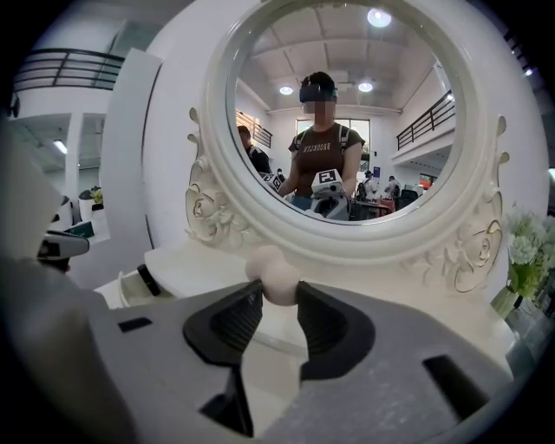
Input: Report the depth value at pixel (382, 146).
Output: 3289 mm from the camera.
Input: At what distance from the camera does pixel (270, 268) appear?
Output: Estimated at 107 mm.
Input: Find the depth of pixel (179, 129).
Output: It's roughly 332 mm from the lens.
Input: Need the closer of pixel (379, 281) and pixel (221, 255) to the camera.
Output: Pretty sure it's pixel (379, 281).
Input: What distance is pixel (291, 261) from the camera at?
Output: Estimated at 198 mm.
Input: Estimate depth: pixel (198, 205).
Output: It's roughly 241 mm from the lens.
